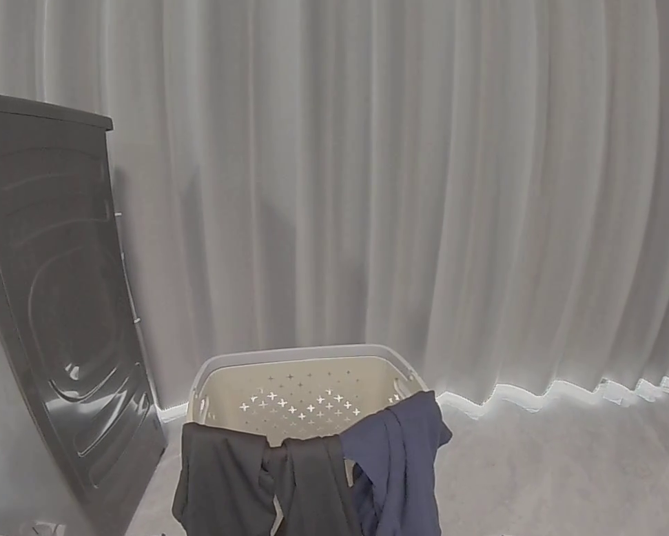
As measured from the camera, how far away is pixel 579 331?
1087mm

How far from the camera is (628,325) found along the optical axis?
3.558 feet

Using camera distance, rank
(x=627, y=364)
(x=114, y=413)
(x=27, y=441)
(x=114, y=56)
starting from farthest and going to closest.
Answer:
(x=627, y=364) → (x=114, y=56) → (x=114, y=413) → (x=27, y=441)

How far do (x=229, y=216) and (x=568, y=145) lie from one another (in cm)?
96.4

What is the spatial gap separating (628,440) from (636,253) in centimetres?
59.6

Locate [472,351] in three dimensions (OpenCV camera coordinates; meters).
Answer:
(0.429, 0.243, 1.053)

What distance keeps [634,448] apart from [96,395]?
57.14 inches

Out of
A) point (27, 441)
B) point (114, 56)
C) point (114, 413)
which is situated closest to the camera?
point (27, 441)

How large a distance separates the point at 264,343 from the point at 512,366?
82.3 cm

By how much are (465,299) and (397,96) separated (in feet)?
1.856

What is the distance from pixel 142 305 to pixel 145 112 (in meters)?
0.502

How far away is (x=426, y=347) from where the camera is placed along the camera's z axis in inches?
39.87

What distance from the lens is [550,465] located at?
2.586 feet

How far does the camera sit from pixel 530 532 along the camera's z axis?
587 millimetres

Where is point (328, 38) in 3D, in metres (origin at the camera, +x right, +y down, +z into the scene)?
(-0.011, -0.558, 0.834)

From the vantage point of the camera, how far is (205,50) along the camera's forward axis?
31.11 inches

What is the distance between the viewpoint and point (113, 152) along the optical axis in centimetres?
80.4

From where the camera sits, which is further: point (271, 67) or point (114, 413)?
point (271, 67)

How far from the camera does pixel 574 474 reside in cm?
74.8

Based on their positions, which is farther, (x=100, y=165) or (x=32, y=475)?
(x=100, y=165)

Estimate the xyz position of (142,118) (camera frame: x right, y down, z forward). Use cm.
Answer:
(-47.1, -39.9, 84.6)

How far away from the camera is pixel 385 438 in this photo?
0.443m

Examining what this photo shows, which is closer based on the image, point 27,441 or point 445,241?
point 27,441
